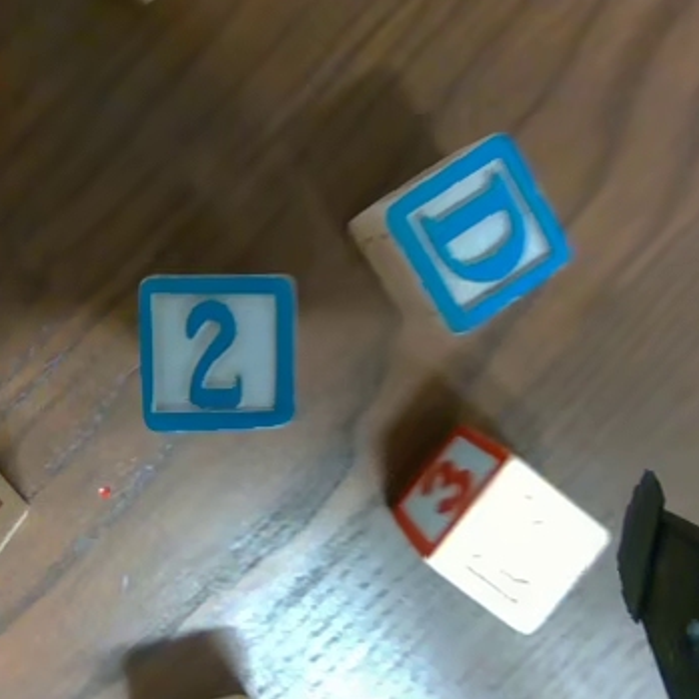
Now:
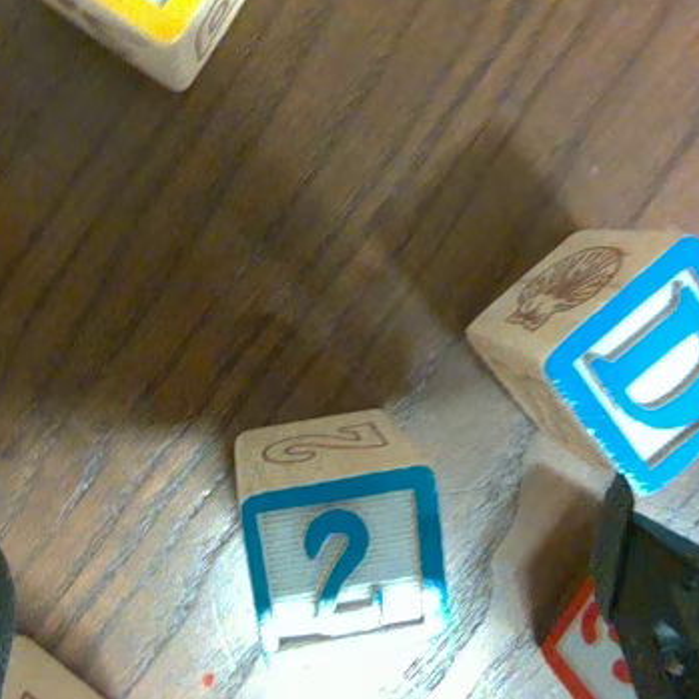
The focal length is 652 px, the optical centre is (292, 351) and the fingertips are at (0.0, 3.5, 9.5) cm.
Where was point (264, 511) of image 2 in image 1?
[157, 292]
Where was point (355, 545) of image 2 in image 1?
[225, 334]
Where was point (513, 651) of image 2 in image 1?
[369, 510]
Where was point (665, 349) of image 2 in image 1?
[479, 218]
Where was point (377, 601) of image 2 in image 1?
[238, 386]
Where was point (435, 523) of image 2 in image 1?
[289, 328]
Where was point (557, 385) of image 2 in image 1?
[394, 234]
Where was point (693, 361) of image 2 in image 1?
[500, 232]
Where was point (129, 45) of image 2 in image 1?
out of view
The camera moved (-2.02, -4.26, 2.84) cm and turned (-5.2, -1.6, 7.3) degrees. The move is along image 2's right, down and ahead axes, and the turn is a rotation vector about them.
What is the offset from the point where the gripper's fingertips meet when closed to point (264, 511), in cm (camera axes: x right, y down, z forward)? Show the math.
Same point in image 1: (157, 292)
Lens distortion: small
With the camera's turn undone = (157, 292) rotated by (5.2, 1.6, -7.3) degrees = (164, 249)
Parallax in y = 249 − 511 = -262 px
Pixels from centre = 249 − 351 = -102 px
Depth = (focal length × move down − pixels from centre × move ahead) / parallax = (652 × (-4.26) − (-102) × 2.84) / (-262) = (-2777.52 − (-289.68)) / (-262) = -2487.84 / (-262) = 9.5 cm
Right of the camera = (x − centre x) × depth / focal length = (264 − 292) × 9.5 / 652 = -0.4 cm
Down from the camera = (y − centre y) × depth / focal length = (511 − 351) × 9.5 / 652 = 2.3 cm
From the fingertips = (right, down, depth) − fingertips = (-0.4, 2.3, 9.5) − (0.0, 3.5, 9.5) = (-0.4, -1.2, 0.0) cm
Between the fingers? maybe
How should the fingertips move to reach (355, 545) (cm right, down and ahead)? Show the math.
Same point in image 1: (225, 334)
Lens distortion: small
With the camera's turn undone = (225, 334) rotated by (5.2, 1.6, -7.3) degrees = (238, 282)
Parallax in y = 282 − 545 = -263 px
Pixels from centre = 282 − 351 = -69 px
Depth = (focal length × move down − pixels from centre × move ahead) / parallax = (652 × (-4.26) − (-69) × 2.84) / (-263) = (-2777.52 − (-195.96)) / (-263) = -2581.56 / (-263) = 9.8 cm
Right of the camera = (x − centre x) × depth / focal length = (355 − 292) × 9.8 / 652 = 0.9 cm
Down from the camera = (y − centre y) × depth / focal length = (545 − 351) × 9.8 / 652 = 2.9 cm
From the fingertips = (right, down, depth) − fingertips = (0.9, 2.9, 9.8) − (0.0, 3.5, 9.5) = (0.9, -0.6, 0.3) cm
Between the fingers? maybe
